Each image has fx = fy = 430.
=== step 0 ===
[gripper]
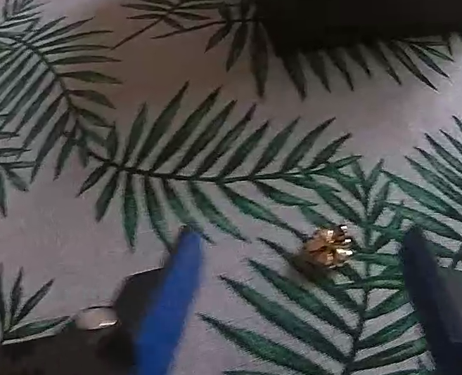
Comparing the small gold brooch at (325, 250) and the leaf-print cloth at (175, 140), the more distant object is the leaf-print cloth.
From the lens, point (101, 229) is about 16 cm away.
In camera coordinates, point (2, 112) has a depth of 19 cm.
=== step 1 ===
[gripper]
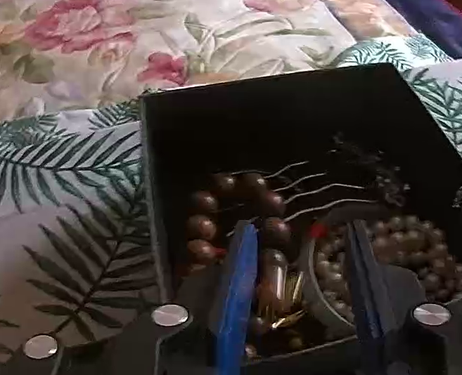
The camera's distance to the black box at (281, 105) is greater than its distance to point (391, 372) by 13 cm.
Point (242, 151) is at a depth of 21 cm.
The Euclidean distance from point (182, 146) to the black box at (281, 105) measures 5 cm.
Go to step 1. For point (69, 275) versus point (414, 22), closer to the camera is point (69, 275).
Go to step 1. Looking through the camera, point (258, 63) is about 75 cm away.
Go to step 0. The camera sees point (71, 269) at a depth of 15 cm.
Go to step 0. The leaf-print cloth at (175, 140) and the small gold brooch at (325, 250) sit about 8 cm from each other.
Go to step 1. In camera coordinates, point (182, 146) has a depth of 20 cm.
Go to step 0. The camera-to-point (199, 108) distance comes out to 19 cm.
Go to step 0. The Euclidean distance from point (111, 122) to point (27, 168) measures 4 cm.
